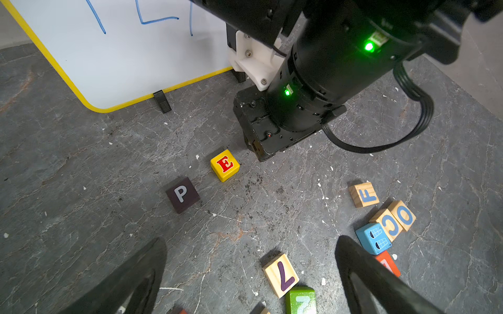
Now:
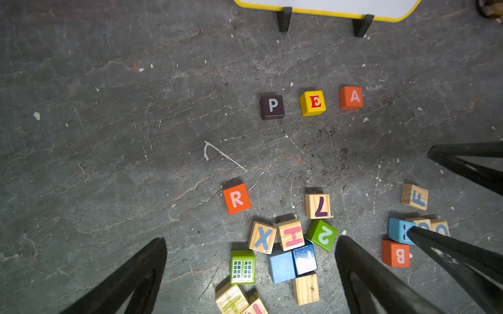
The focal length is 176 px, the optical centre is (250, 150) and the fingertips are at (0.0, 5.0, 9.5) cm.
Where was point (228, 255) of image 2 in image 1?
out of view
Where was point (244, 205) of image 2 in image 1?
out of view
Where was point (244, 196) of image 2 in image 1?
out of view
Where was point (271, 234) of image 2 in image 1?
out of view
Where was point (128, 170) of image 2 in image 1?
out of view
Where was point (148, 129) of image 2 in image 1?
out of view
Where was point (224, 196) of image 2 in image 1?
out of view
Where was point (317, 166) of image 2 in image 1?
[261, 226]
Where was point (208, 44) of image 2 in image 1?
[83, 166]
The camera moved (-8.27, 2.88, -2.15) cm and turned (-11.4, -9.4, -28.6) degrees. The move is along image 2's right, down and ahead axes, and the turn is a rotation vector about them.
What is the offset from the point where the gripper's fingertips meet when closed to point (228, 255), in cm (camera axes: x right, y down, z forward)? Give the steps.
In image 1: out of view, so can't triangulate
Depth ≈ 22.3 cm
Right of the camera ≈ -2.9 cm
Down from the camera ≈ 12.6 cm
Offset = (right, down, depth) - fingertips = (-2.9, 12.6, 22.3) - (0.0, 5.0, 9.5) = (-2.9, 7.6, 12.8) cm
Is that point where the fingertips would close? no
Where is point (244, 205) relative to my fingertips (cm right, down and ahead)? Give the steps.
In image 1: out of view, so can't triangulate
Depth ≈ 22.1 cm
Right of the camera ≈ -0.8 cm
Down from the camera ≈ 6.5 cm
Offset = (right, down, depth) - fingertips = (-0.8, 6.5, 22.1) - (0.0, 5.0, 9.5) = (-0.8, 1.5, 12.6) cm
Is that point where the fingertips would close? no
